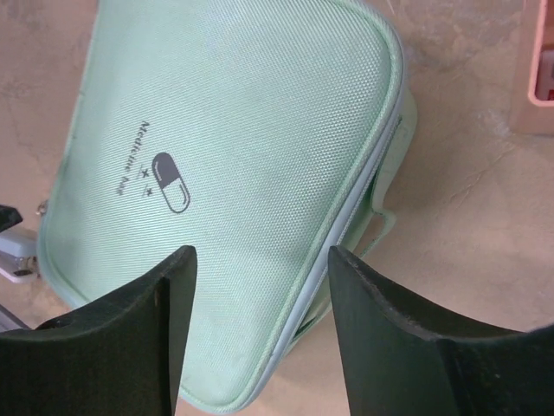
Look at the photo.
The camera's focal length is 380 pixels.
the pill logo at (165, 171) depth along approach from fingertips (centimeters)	9
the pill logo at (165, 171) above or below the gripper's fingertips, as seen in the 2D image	above
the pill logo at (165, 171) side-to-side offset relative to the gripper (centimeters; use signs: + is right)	-6
